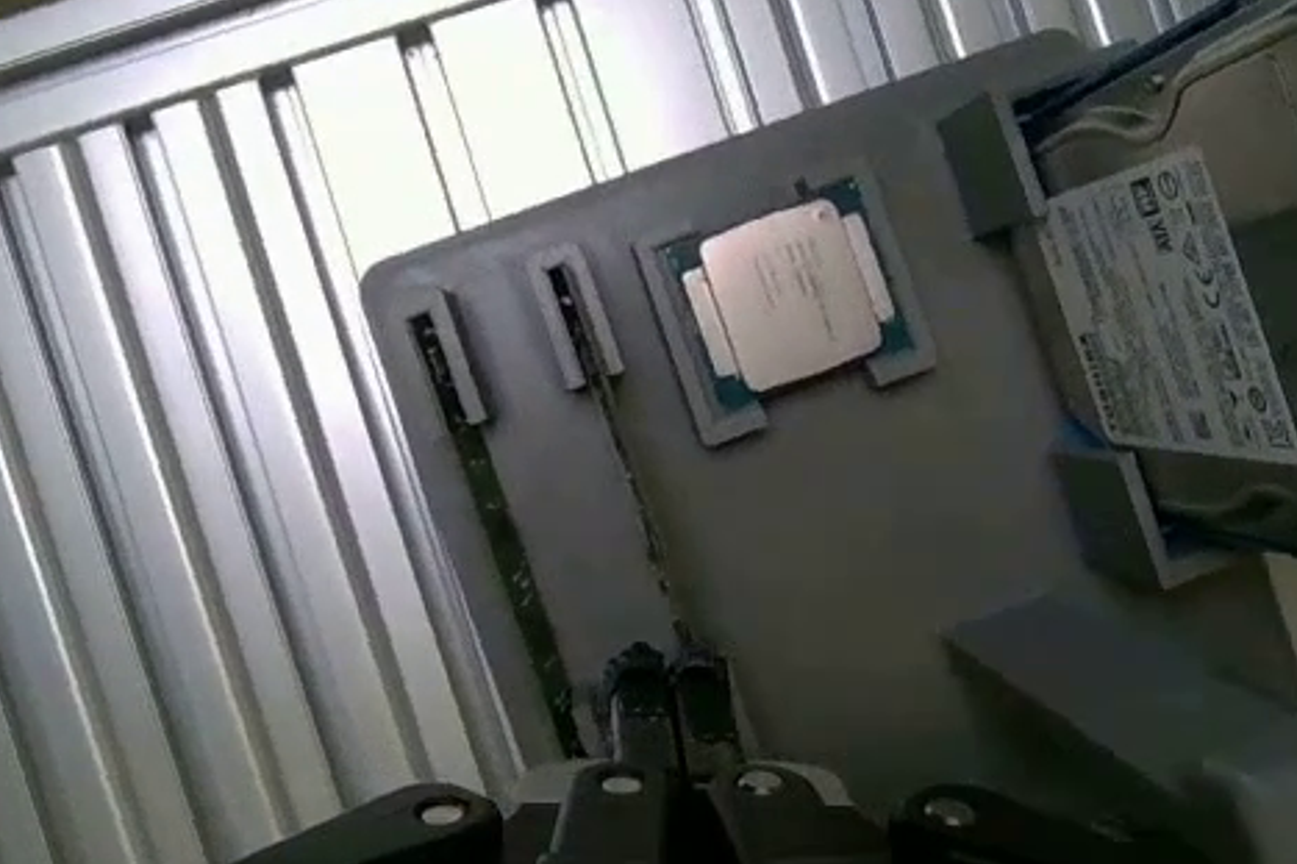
Any idea how far the grey holder at (859, 545) is from the ram at (620, 448)? Measure in inches. Leave out the unit.
3
Say how far the hard drive at (1248, 293) is from the square processor chip at (790, 293). Measure in inches. Leave out the unit.
4
closer one? the hard drive / the square processor chip
hard drive
